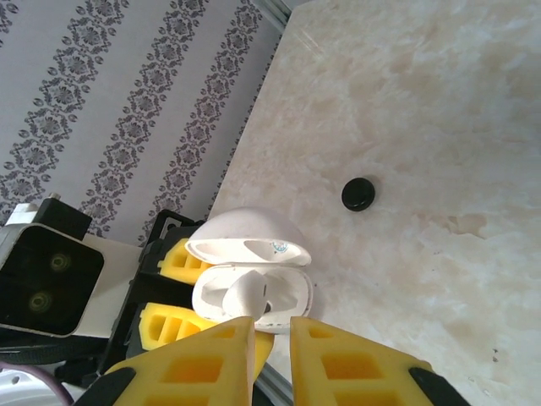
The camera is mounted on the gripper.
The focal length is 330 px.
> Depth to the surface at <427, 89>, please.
46.4 centimeters
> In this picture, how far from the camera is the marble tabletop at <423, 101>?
46.1 centimeters
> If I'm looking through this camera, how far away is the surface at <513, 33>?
40.4 centimeters
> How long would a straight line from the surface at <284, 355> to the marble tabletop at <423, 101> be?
41.3 centimeters
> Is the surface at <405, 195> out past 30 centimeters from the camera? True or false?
true
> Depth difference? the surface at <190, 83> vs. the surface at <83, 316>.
57.7 centimeters
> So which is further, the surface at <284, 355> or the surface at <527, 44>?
the surface at <284, 355>
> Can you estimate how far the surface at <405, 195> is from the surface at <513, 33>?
23.4 centimeters
